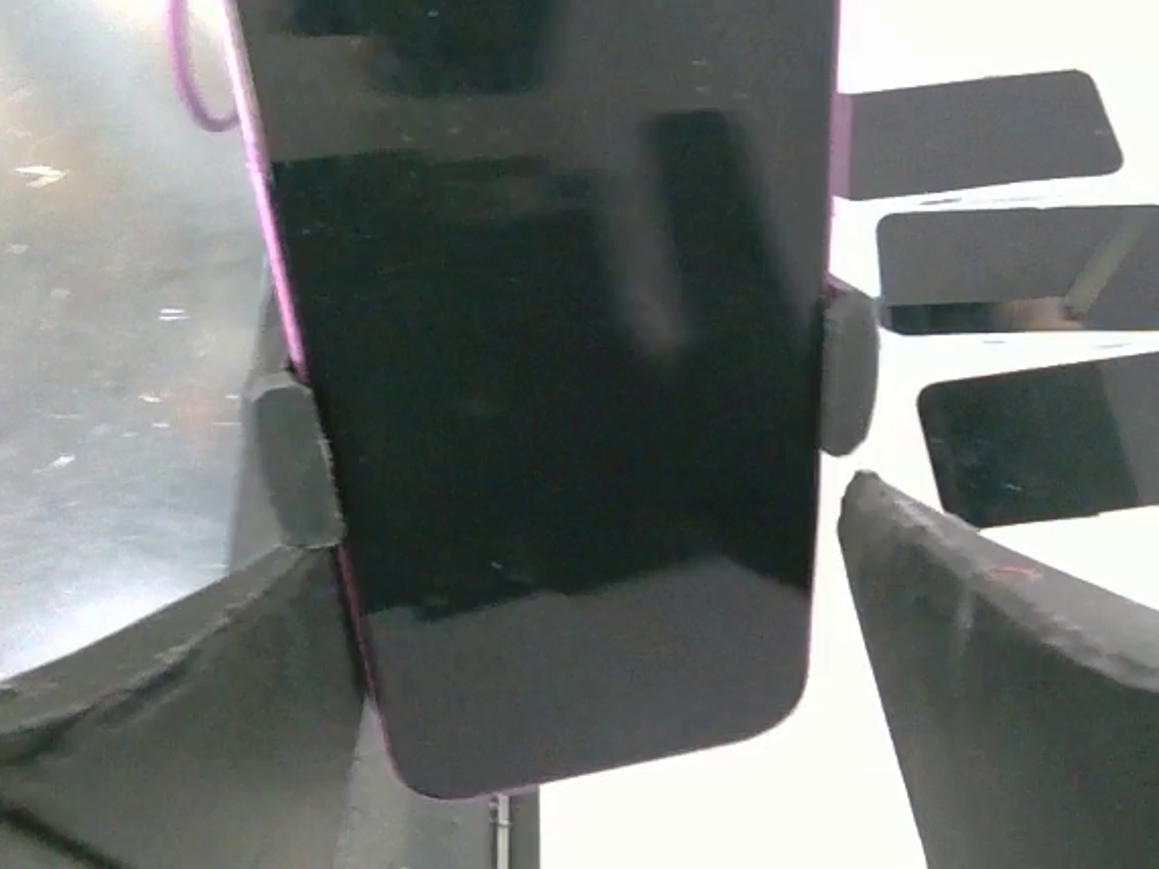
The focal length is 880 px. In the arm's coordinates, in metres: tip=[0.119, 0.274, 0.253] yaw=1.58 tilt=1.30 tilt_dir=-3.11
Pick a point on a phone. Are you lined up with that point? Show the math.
Phone: pixel (538, 65)
Going straight down, the gripper lands at: (613, 493)
Offset right in the picture ≈ -0.005 m
Offset up in the picture ≈ 0.039 m
Picture right, in the arm's axes = (cos(yaw), sin(yaw)) = (cos(1.58), sin(1.58)) = (-0.009, 1.000)
Picture up, in the arm's axes = (-sin(yaw), cos(yaw)) = (-1.000, -0.009)
Move = offset right × picture right + offset up × picture up = -0.005 × (-0.009, 1.000) + 0.039 × (-1.000, -0.009) = (-0.039, -0.005) m
Goal = tip + move = (0.119, 0.274) + (-0.039, -0.005) = (0.080, 0.269) m
Distance to move = √((-0.039)² + (-0.005)²) = 0.039 m
Lined up (within 0.02 m)? 0.039 ≥ 0.02, so no
